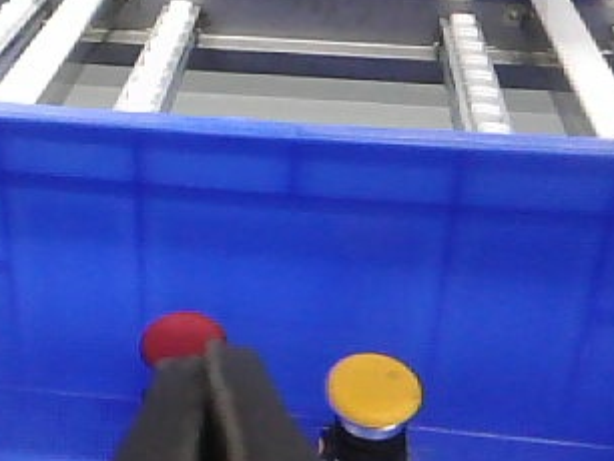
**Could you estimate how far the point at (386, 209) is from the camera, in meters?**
0.428 meters.

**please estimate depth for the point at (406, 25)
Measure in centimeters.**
106.4 centimeters.

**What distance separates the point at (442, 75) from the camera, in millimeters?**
1059 millimeters.

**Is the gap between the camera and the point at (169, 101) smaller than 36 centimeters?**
No.

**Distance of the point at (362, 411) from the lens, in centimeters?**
39.8 centimeters.

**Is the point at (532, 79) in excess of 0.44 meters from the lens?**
Yes.

